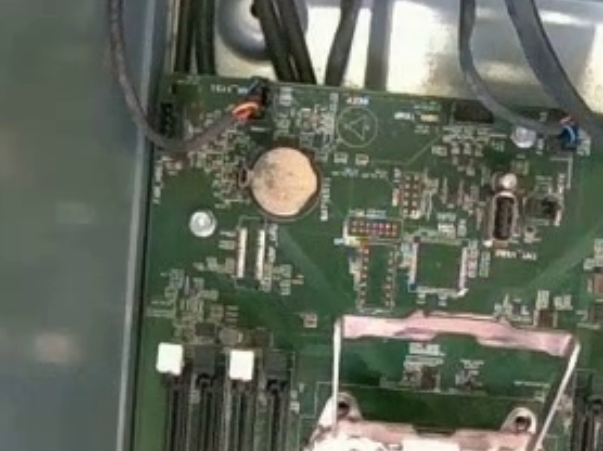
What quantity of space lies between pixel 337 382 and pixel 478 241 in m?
0.061

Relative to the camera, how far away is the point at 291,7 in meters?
0.280

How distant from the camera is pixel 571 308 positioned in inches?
10.18

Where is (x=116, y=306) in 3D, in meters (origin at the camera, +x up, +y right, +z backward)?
(-0.024, -0.052, -0.252)

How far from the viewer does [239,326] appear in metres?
0.267

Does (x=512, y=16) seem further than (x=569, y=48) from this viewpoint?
No

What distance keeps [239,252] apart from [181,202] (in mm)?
23

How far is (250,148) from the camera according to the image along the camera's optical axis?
0.270 meters

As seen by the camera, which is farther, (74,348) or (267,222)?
(267,222)

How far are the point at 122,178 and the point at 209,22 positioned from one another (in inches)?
2.68

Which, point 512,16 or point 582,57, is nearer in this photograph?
point 512,16

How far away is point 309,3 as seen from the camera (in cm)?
28.7

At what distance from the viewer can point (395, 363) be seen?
0.859 feet

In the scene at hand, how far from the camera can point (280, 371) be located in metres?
0.248

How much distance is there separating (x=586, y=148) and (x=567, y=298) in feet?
0.152

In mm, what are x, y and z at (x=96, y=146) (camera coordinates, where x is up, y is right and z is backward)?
(19, -50, -224)

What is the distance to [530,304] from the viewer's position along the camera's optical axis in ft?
0.852

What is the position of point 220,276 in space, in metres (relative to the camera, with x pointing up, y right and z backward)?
(-0.016, -0.024, -0.268)

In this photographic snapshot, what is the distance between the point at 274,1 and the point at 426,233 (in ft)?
0.285

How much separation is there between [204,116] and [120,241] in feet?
0.159

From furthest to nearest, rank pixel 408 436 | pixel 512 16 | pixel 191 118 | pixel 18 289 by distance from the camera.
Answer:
pixel 191 118 → pixel 408 436 → pixel 512 16 → pixel 18 289

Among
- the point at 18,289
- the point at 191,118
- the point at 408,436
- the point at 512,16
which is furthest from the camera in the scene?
the point at 191,118

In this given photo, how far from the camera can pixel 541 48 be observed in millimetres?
205
